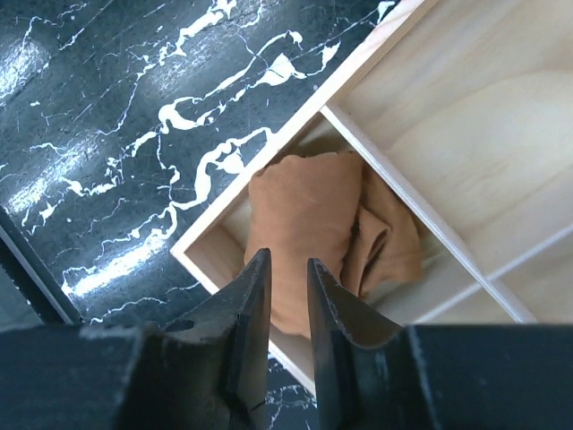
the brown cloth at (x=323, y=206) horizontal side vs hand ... Right
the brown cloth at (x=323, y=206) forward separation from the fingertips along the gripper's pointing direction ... 3.4 centimetres
